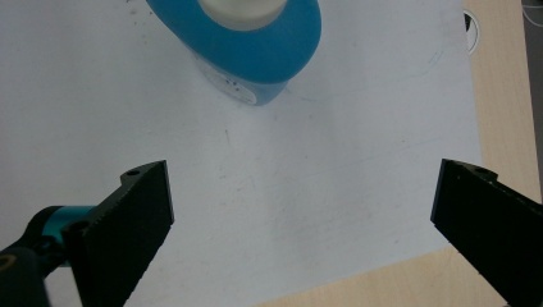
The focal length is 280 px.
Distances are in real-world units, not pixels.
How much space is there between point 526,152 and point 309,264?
0.299 m

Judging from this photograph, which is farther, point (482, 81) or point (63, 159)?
point (482, 81)

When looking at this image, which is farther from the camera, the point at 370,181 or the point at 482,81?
the point at 482,81

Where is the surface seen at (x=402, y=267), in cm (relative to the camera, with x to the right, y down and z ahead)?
(15.4, 13.4, 32.3)

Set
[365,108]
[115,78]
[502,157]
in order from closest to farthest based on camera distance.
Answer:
[115,78] → [365,108] → [502,157]

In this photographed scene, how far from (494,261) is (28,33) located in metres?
0.344

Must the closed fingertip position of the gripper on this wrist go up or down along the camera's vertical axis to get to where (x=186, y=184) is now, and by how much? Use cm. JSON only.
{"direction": "down", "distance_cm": 2.4}

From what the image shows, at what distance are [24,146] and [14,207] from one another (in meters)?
0.058

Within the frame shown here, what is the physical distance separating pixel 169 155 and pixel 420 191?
10.42 inches

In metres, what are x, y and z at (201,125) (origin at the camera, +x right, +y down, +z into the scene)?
(-0.066, -0.026, 0.266)

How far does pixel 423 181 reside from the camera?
0.300 m

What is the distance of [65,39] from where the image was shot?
245 mm

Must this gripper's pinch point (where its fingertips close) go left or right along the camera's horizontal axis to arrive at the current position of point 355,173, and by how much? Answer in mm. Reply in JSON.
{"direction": "right", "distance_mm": 79}

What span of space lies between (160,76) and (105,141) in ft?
0.261

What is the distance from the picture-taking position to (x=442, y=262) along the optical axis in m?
0.328

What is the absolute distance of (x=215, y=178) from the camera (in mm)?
273

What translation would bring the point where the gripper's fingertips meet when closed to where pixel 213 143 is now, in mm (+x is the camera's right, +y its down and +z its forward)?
(-65, -15, 157)

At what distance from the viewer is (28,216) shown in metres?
0.257

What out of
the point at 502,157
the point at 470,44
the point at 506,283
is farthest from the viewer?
the point at 502,157

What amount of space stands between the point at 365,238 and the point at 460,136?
15.1 centimetres

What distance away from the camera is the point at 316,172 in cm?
28.5

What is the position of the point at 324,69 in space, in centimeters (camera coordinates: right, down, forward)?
(5.3, -8.2, 27.5)

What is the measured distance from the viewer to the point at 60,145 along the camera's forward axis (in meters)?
0.254

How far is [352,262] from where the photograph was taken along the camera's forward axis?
0.300 meters

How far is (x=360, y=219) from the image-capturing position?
0.970 ft

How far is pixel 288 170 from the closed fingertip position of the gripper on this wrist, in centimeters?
16.9

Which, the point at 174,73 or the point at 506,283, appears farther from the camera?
the point at 174,73
